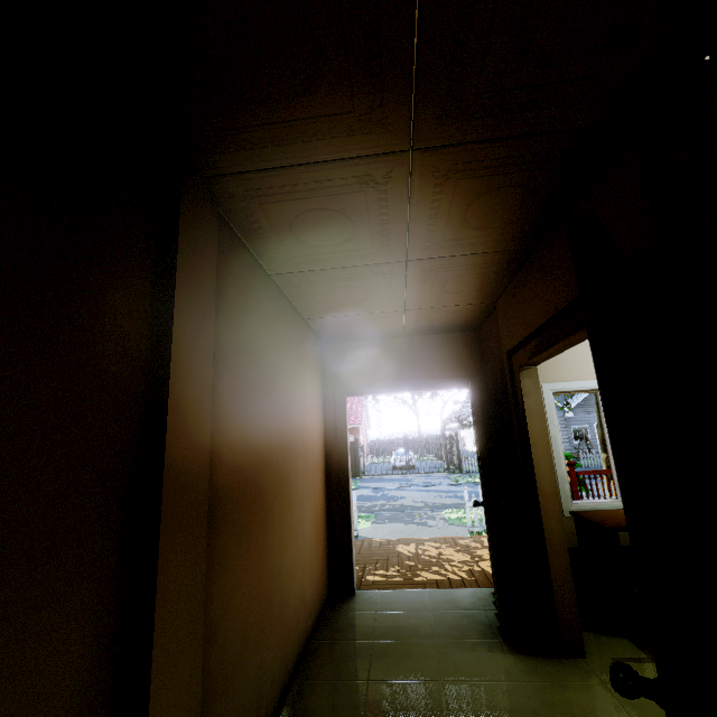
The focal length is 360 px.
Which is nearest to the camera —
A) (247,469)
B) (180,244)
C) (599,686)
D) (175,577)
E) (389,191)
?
(175,577)

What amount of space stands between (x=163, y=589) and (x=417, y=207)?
1998 mm

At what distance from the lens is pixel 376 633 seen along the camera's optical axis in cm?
302

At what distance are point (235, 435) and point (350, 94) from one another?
5.25 ft

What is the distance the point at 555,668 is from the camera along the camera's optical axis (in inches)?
96.5

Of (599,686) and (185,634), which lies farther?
(599,686)

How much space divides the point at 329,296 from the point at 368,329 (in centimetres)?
107

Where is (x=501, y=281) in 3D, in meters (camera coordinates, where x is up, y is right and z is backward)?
(0.64, 1.18, -2.97)

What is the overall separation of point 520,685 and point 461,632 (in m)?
0.70

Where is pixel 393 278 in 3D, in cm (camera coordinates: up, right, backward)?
(62, 27, -279)

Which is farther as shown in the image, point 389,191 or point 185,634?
point 389,191

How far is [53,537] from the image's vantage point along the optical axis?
0.87 m

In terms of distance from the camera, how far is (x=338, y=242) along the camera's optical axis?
224 centimetres

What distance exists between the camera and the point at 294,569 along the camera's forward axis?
105 inches

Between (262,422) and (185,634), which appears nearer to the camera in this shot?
(185,634)

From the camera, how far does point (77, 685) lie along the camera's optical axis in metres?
0.90

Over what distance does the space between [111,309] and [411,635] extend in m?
3.29

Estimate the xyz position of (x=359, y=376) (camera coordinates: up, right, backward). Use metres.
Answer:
(-0.22, 0.01, -4.32)

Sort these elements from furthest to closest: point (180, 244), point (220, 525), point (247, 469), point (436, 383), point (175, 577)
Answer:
point (436, 383), point (247, 469), point (220, 525), point (180, 244), point (175, 577)

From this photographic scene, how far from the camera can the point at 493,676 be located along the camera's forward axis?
94.8 inches

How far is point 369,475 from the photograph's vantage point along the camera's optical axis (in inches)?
952

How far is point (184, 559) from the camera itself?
50.6 inches

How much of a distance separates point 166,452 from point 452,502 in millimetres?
14800
